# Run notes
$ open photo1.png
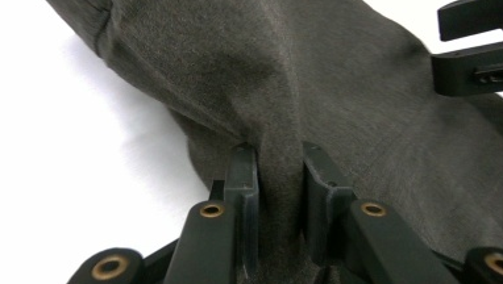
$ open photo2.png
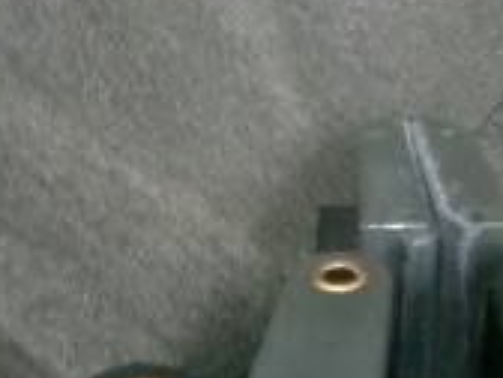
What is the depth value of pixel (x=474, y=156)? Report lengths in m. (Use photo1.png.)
0.198 metres.

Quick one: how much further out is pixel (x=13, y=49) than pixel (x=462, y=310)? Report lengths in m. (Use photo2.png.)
0.060 metres.

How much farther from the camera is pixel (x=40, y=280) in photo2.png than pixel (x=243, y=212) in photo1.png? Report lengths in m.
0.037 metres.

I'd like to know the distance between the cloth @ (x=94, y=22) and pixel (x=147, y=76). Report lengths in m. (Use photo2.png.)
0.016 metres.

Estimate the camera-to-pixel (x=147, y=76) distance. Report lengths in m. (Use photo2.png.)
0.140 metres.

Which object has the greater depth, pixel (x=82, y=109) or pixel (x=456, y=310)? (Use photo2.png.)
Pixel (x=82, y=109).

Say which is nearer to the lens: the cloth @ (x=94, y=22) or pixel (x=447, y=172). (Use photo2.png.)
Pixel (x=447, y=172).

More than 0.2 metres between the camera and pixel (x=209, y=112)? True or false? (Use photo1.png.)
False.

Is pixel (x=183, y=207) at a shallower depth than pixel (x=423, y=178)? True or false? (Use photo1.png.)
True.

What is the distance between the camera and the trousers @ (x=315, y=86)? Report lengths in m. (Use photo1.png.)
0.179 metres.

